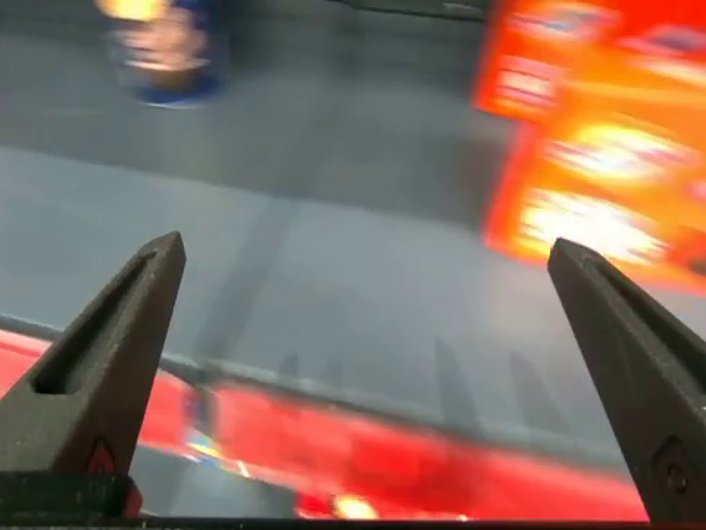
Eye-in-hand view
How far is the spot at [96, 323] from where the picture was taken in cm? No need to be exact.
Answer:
9 centimeters.
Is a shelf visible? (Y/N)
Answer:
Y.
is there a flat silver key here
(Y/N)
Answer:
N.
